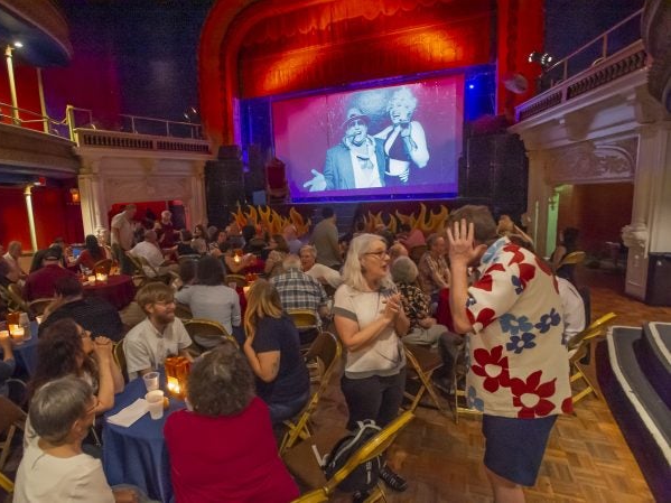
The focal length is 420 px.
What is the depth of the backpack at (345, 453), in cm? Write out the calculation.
Opposite edges: (358, 421), (358, 491)
Actual size: about 33.8 cm
Size in pixels = 491 - 421 = 70 px
Distance from the camera = focal length * actual size / size in pixels = 420 * 33.8 / 70 = 202.8 cm
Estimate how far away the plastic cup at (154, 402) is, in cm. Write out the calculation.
Opposite edges: (153, 389), (159, 419)
Actual size: about 15.4 cm
Size in pixels = sqrt((159 - 153)^2 + (419 - 389)^2) = 31 px
Distance from the camera = focal length * actual size / size in pixels = 420 * 15.4 / 31 = 208.6 cm
